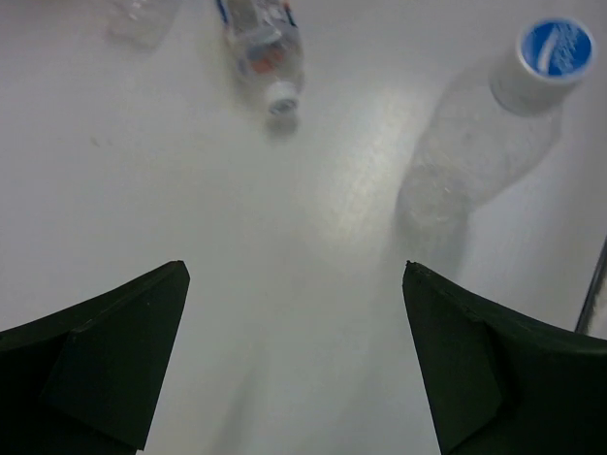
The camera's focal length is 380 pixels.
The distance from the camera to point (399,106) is 0.363m.
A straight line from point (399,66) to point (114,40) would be 0.308m long.
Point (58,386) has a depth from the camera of 0.076m.
